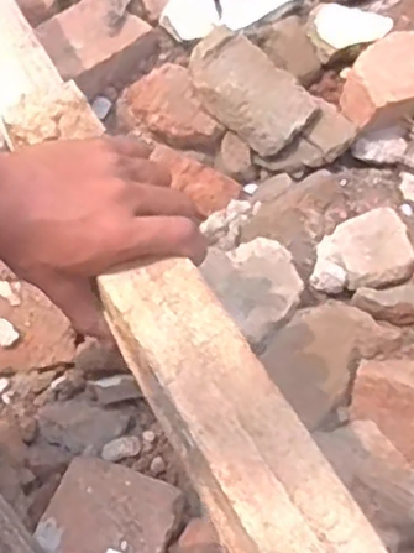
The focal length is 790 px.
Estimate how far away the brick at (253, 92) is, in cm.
74.4
